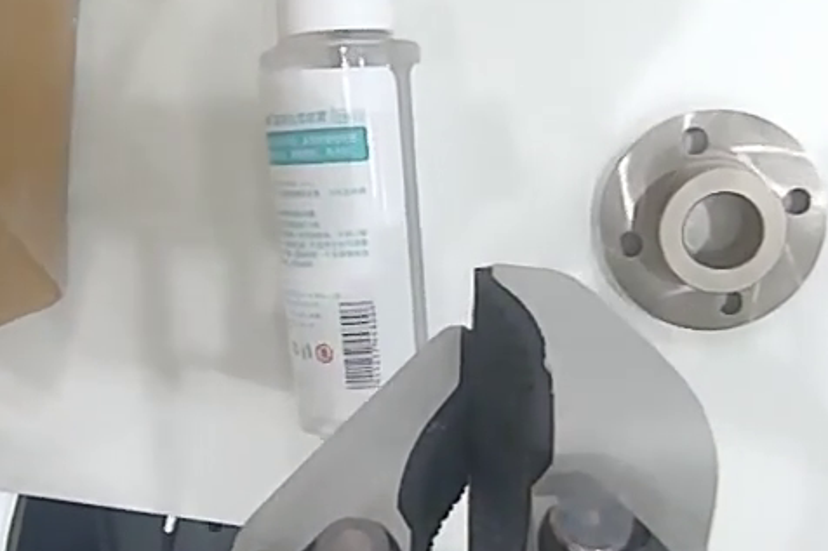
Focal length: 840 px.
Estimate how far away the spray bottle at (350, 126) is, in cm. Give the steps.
Actual span ≈ 3.4 cm
Edge pixels: (265, 130), (414, 124)
Span in pixels = sqrt((414 - 265)^2 + (130 - 124)^2) = 149 px
Depth = focal length * actual span / span in pixels = 840 * 3.4 / 149 = 19.2 cm
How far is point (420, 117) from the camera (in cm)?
22.1
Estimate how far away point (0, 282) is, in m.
0.212
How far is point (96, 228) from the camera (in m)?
0.239
